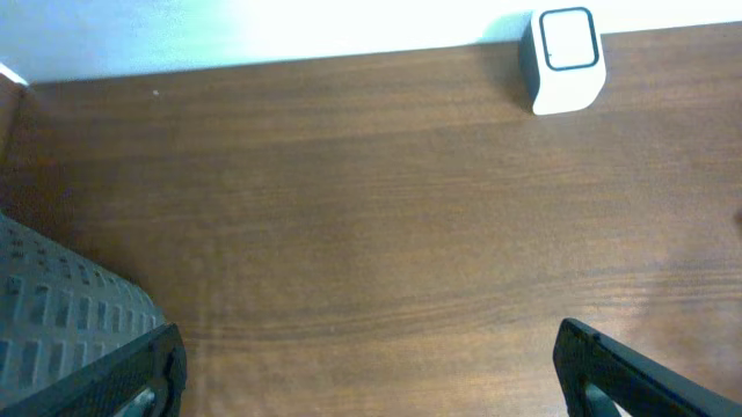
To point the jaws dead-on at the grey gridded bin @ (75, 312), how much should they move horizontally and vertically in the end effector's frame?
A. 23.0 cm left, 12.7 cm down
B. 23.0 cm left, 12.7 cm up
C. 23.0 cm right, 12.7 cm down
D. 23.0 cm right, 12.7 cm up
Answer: A
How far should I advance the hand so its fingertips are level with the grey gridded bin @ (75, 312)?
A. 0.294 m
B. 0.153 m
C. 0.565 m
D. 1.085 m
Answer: B
